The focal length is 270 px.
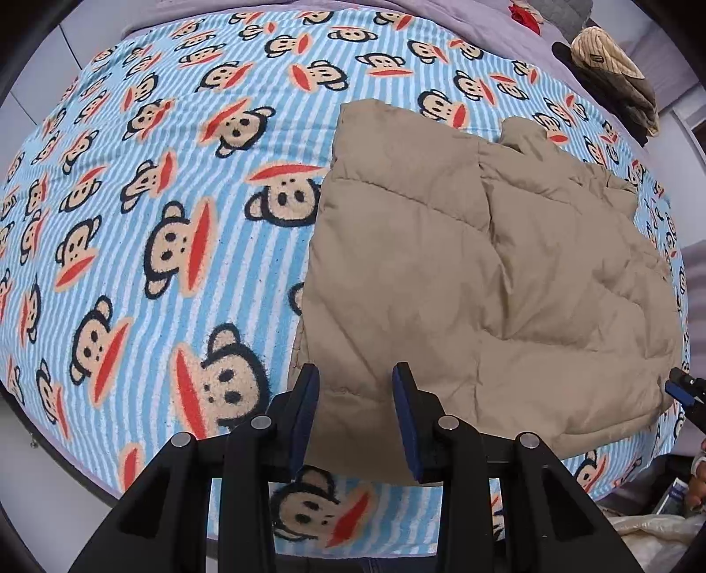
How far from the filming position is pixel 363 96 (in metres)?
0.248

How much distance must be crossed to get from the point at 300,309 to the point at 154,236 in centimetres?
14.4

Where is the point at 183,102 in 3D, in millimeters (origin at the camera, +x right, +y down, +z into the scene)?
(-210, -243, 215)

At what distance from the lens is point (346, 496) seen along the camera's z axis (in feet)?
0.475

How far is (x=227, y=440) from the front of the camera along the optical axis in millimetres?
69

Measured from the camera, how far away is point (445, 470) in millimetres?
61

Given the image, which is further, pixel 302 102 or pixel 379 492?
pixel 302 102

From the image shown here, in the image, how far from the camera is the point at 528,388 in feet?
0.486

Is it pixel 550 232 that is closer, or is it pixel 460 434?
pixel 460 434

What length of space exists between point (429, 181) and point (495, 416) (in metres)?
0.151

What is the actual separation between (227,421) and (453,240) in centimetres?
17.7

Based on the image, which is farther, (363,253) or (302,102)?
(302,102)

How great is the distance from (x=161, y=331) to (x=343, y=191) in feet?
0.521

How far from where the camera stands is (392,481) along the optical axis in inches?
5.06

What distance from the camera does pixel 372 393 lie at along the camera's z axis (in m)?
0.133

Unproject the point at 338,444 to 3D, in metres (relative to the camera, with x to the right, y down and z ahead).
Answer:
(-0.009, 0.075, 0.130)

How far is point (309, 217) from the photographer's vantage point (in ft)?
0.678

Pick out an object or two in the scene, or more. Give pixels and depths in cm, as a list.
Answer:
- bed (133, 229): 17.6 cm
- tan quilted jacket (477, 282): 14.7 cm
